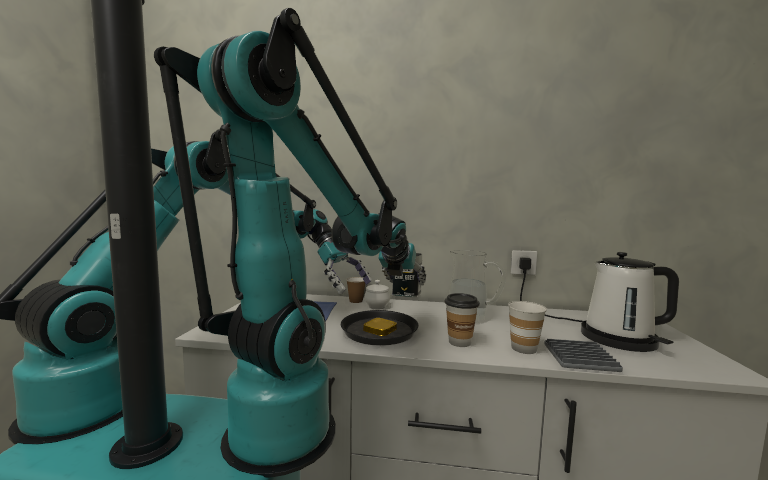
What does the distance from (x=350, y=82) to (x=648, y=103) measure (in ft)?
3.190

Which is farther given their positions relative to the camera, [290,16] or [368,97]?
[368,97]

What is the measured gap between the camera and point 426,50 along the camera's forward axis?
116.5 centimetres

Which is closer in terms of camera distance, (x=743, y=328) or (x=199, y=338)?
(x=199, y=338)

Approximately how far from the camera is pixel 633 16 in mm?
1072

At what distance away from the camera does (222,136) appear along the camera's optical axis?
43.1cm

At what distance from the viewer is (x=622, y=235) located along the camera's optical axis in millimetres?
1155

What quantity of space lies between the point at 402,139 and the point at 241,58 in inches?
34.07

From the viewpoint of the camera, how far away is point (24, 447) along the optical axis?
0.498 meters

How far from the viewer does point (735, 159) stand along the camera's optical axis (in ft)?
3.555

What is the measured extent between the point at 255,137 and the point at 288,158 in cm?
83.7

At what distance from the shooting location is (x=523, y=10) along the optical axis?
3.645 ft

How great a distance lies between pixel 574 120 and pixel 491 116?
10.44 inches

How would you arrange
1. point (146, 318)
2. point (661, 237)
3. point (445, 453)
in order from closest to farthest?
point (146, 318)
point (445, 453)
point (661, 237)

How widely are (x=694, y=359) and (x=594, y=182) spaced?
573 mm

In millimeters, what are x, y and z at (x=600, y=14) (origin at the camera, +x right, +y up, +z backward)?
(680, 708, -1084)

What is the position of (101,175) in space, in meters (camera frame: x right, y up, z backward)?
(-1.123, 0.256, -1.371)

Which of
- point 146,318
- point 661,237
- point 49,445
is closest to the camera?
point 146,318

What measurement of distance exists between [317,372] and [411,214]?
0.797 m

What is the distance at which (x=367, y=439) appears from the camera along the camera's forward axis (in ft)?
2.873

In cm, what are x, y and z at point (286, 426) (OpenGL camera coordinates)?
(-13.2, -25.3, -46.9)

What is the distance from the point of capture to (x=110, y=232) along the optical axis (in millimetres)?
446

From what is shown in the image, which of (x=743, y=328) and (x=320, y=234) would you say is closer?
(x=320, y=234)
